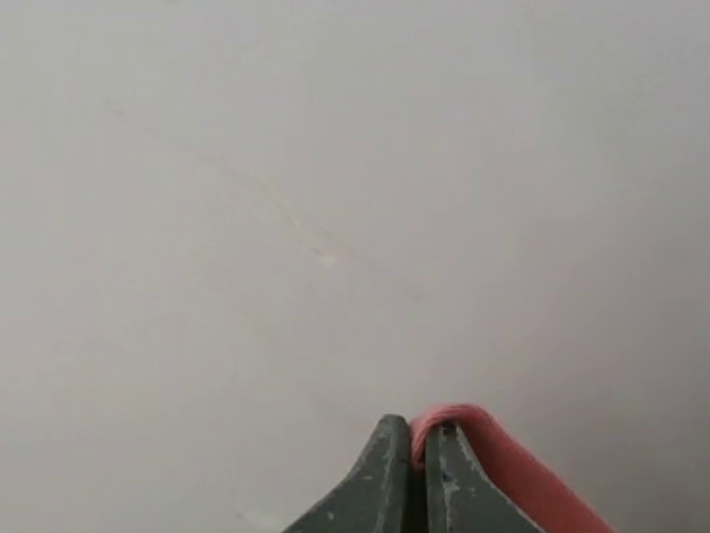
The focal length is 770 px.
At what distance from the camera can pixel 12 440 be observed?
11.26 inches

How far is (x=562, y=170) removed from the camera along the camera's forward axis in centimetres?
18.9

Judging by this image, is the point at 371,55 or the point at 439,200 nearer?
the point at 371,55

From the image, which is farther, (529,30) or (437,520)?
(529,30)

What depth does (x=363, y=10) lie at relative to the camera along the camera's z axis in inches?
6.50

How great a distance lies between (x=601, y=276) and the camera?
21.2 cm

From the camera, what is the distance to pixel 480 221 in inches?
7.93

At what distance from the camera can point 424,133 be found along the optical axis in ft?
0.60

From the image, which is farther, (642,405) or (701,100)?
(642,405)

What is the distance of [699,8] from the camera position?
0.518 ft

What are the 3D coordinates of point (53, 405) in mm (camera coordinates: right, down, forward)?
(-102, 48, 270)

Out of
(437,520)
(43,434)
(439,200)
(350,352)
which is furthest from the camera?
(43,434)

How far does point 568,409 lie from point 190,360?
0.417 ft

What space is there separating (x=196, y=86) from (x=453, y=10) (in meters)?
0.06

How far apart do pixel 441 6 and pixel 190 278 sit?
105 mm

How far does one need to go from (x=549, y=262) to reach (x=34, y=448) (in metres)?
0.20

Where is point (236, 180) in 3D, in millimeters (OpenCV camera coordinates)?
(-29, -21, 198)

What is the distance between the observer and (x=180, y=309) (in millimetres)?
232

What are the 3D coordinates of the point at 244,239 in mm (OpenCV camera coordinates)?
(-29, -7, 212)

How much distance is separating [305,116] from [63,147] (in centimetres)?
6.0

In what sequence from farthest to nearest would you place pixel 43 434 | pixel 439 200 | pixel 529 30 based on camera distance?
1. pixel 43 434
2. pixel 439 200
3. pixel 529 30

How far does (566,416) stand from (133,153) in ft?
0.54

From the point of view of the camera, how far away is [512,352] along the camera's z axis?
23.7 centimetres
